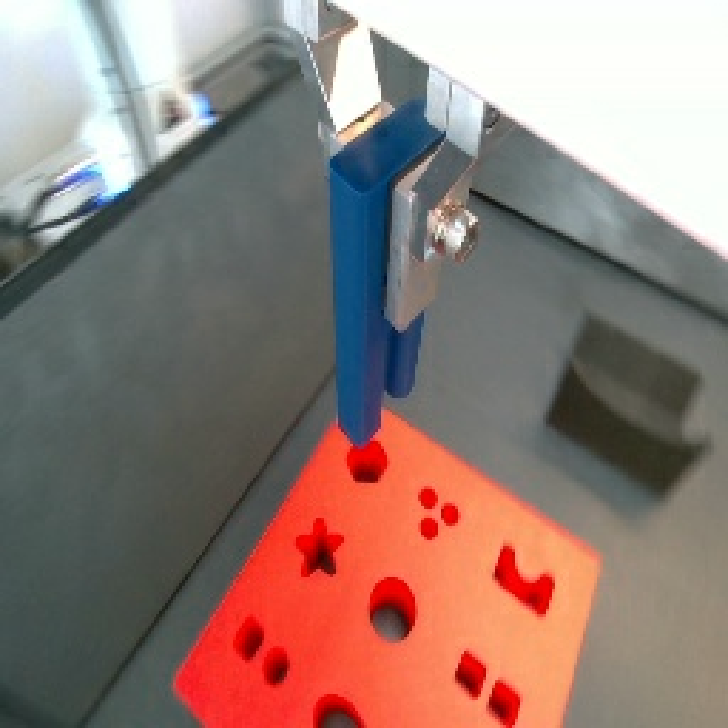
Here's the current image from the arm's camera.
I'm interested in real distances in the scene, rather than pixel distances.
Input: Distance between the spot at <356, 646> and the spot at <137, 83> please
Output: Roughly 492 mm in a straight line.
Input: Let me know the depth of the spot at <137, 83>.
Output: I'd estimate 494 mm.
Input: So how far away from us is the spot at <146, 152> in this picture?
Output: It's about 528 mm away.
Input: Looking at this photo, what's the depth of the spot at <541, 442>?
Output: 452 mm or so.
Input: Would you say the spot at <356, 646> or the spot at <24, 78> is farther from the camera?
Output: The farther one is the spot at <24, 78>.
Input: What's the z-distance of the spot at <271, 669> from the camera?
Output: It's about 320 mm away.
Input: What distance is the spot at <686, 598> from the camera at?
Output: 377 mm from the camera.
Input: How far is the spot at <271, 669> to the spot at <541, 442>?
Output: Best guess: 303 mm.
